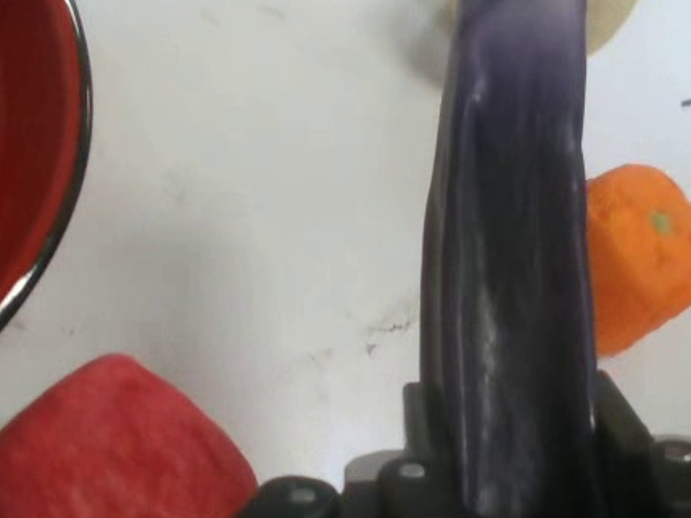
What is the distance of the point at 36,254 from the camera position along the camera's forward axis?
0.260 metres

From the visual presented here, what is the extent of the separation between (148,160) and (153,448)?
12.6 centimetres

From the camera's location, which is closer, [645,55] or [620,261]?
[620,261]

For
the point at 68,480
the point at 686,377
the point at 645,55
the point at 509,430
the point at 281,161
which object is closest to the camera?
the point at 509,430

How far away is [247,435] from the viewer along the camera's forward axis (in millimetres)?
300

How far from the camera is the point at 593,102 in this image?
1.363ft

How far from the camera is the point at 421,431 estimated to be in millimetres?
157

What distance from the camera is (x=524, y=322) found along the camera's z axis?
167mm

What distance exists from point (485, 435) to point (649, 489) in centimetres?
3.3

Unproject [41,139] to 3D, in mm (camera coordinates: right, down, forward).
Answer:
(-89, -35, 284)

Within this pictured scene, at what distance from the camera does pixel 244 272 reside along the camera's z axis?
32.1 cm

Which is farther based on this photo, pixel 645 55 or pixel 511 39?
pixel 645 55

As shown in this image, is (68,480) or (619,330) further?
(619,330)

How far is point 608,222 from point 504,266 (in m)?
0.165

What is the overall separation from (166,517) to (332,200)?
15.3 cm

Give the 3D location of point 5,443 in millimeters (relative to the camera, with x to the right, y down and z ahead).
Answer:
(-77, 42, 220)

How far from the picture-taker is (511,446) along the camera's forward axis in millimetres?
161

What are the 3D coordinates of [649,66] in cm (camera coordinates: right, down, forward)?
(13.5, -8.5, 43.8)

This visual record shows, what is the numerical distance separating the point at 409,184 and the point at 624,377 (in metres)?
0.107

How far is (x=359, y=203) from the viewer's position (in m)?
0.350

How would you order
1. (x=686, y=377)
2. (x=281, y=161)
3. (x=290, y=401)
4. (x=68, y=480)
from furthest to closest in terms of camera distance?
(x=686, y=377), (x=281, y=161), (x=290, y=401), (x=68, y=480)

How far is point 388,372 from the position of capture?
32.7 cm

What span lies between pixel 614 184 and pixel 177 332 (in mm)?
155
